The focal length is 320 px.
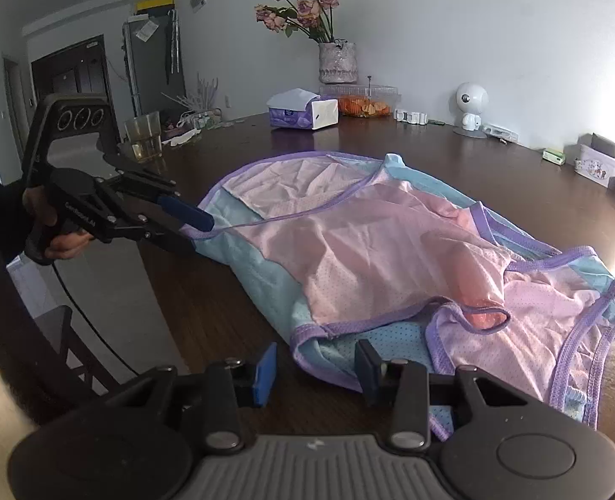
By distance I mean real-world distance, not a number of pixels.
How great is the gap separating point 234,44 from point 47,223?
2006 mm

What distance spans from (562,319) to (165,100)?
135.24 inches

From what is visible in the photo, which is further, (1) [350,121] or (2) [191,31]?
(2) [191,31]

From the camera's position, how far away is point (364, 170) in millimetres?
416

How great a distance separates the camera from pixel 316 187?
37.8cm

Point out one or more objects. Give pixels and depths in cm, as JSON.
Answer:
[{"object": "flower vase", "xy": [336, 62], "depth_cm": 91.2}]

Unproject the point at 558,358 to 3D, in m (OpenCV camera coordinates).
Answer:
(0.154, 0.063, 0.139)

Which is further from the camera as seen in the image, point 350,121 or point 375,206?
point 350,121

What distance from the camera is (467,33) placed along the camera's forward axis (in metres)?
0.600

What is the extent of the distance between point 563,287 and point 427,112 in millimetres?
786

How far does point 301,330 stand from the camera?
174mm

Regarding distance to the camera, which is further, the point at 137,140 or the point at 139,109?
the point at 139,109

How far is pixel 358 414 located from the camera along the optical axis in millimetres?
141

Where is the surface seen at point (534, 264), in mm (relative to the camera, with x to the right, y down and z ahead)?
(188, 9, 213)

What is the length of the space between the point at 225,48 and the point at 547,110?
204.5 cm

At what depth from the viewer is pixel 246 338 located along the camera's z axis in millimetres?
192

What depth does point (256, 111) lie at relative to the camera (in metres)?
1.772

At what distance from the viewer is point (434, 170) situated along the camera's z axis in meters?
0.427
